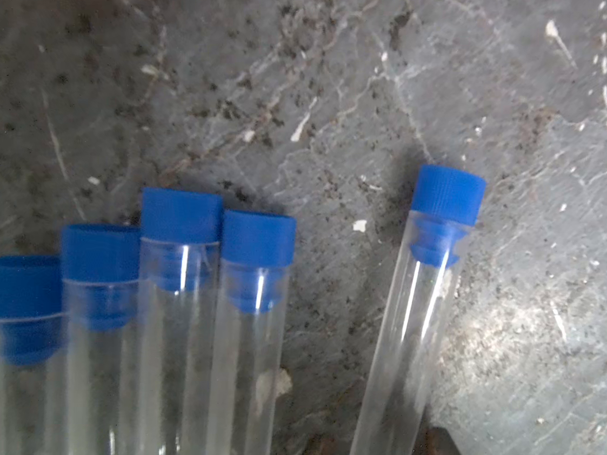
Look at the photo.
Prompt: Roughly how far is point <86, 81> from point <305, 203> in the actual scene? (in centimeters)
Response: Roughly 5.5 centimeters

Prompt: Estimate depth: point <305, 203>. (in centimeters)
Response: Roughly 9.2 centimeters

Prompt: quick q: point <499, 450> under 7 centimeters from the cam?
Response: Nope

